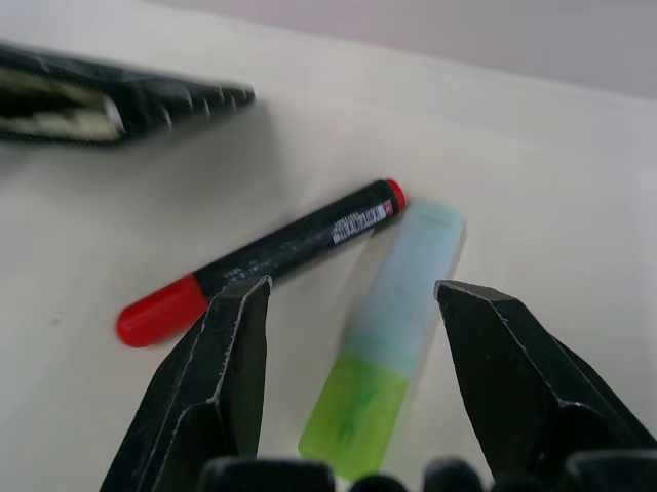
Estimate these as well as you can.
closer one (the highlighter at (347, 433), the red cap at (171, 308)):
highlighter
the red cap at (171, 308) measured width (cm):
2
